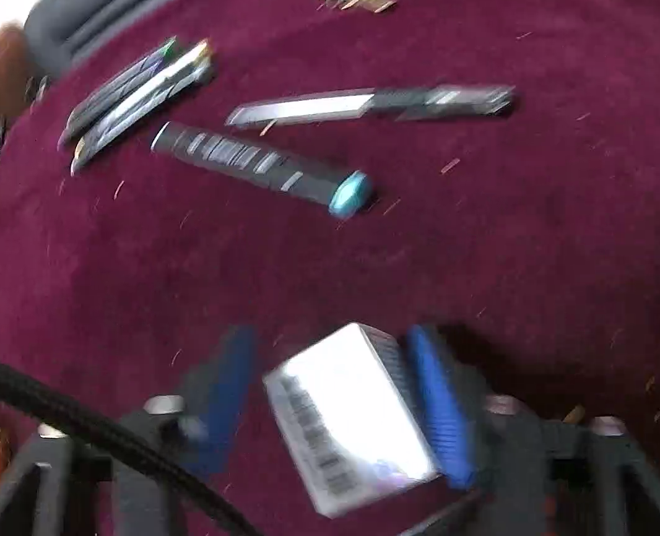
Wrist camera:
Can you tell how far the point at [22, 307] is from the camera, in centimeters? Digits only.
26.9

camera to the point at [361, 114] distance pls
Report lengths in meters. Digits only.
0.175

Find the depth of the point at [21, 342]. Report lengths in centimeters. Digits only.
25.4

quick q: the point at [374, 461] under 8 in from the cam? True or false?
True

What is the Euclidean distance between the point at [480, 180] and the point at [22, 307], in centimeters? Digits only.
37.5

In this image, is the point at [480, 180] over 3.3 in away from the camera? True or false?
True

